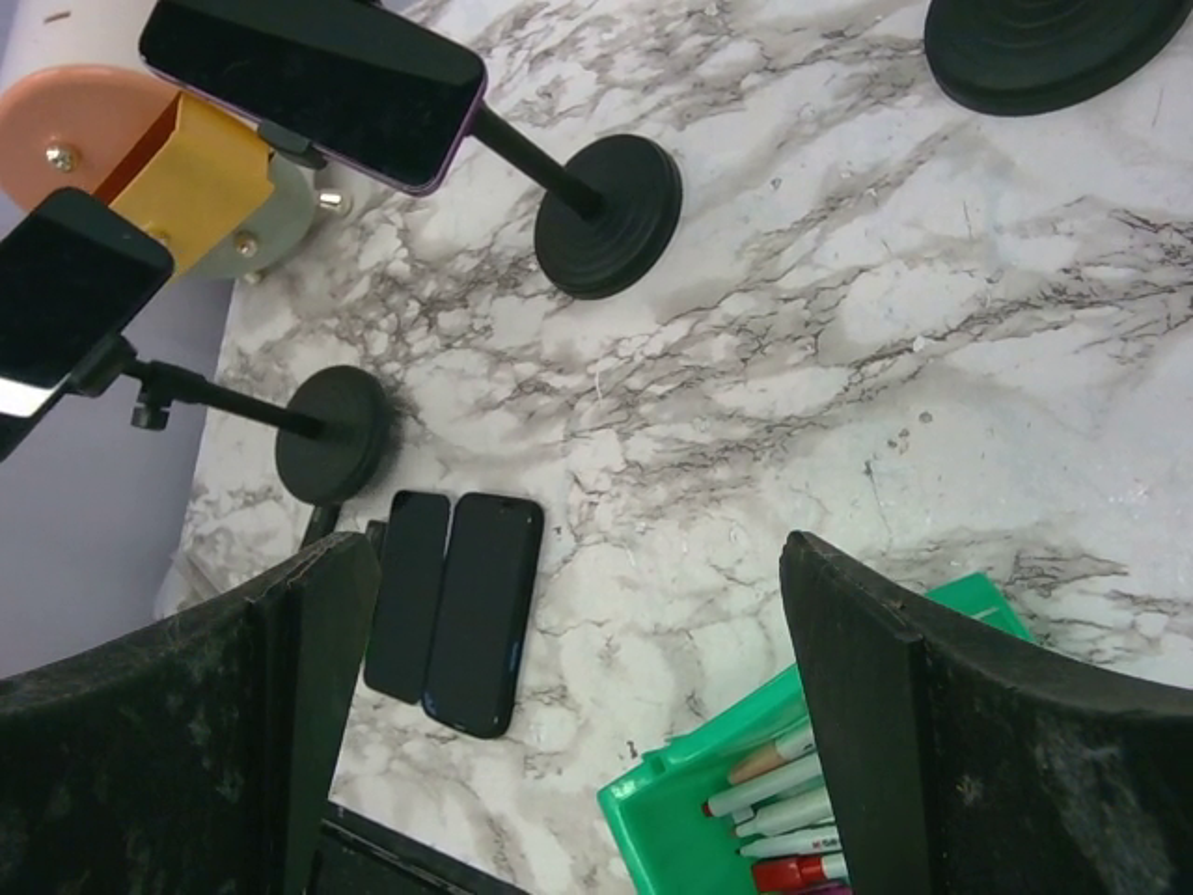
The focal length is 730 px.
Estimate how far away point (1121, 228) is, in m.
0.312
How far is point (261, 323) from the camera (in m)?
0.757
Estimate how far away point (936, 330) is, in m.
0.349
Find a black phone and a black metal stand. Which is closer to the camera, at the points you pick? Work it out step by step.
Black phone: pixel (416, 530), depth ≈ 52.7 cm
Black metal stand: pixel (610, 206), depth ≈ 47.1 cm
Compare the depths: 47.1 < 52.7
Closer to the camera: black metal stand
